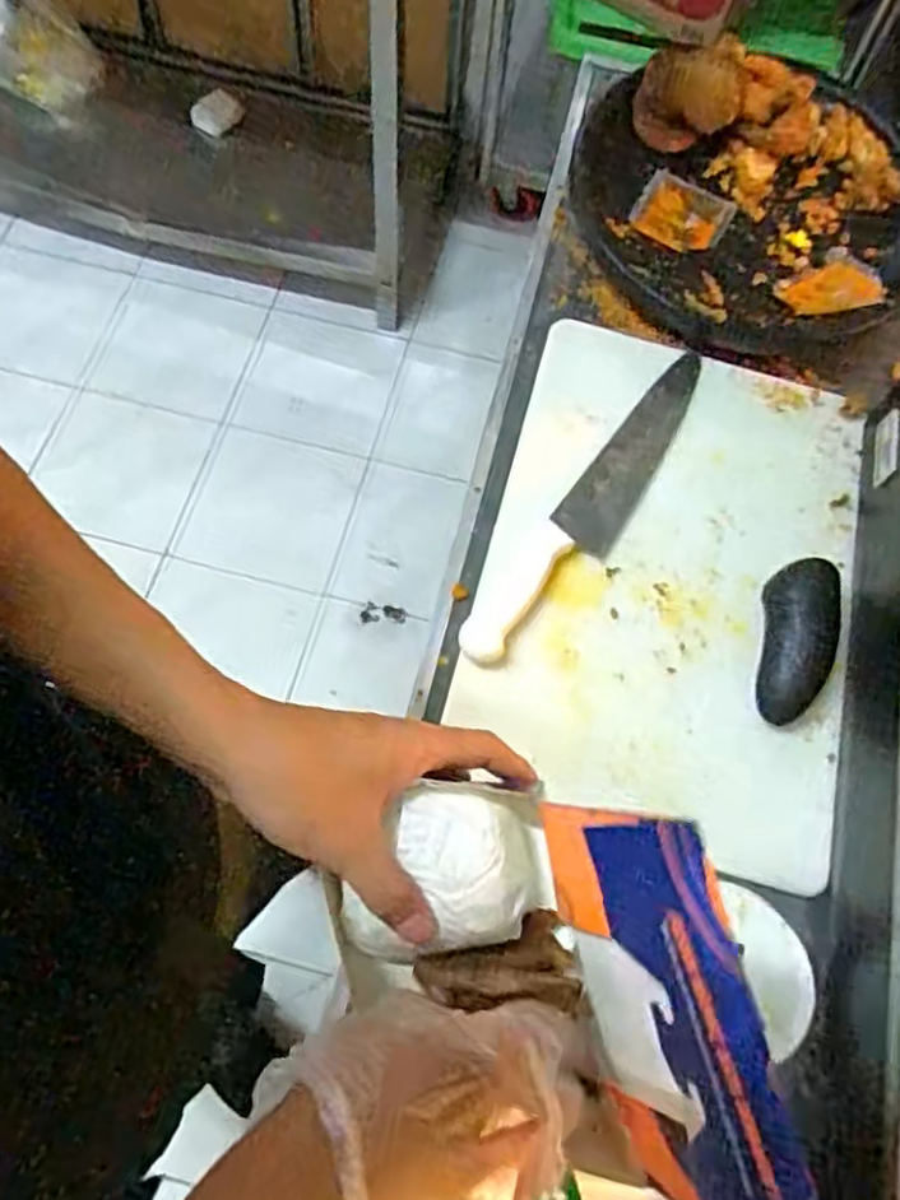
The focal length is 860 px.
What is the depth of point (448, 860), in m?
0.38
